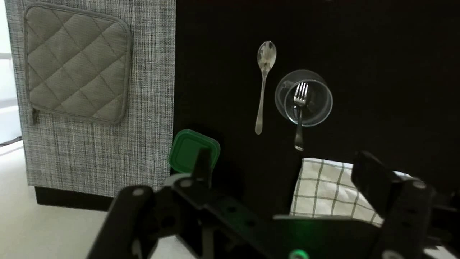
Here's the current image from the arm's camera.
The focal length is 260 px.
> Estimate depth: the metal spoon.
0.474 metres or so.
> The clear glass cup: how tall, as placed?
It stands 0.048 metres high.
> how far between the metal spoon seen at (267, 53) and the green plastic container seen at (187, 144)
~0.225 metres
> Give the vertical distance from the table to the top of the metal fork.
Its top is 0.037 metres up.
